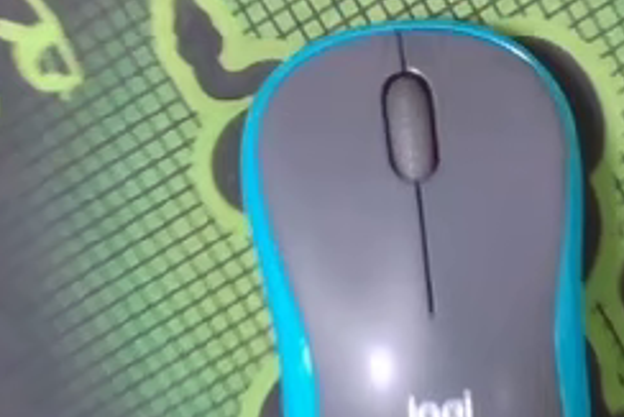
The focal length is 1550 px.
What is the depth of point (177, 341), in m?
0.295
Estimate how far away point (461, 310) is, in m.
0.263
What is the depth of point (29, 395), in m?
0.295
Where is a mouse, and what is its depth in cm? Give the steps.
Pixel: (410, 147)
Opposite edges: (269, 315), (580, 264)
Span in the image = sqrt((580 - 269)^2 + (315 - 264)^2) = 315 px
Physical span: about 5.5 cm
Distance from the camera = focal length * physical span / span in the image = 1550 * 5.5 / 315 = 27.1 cm
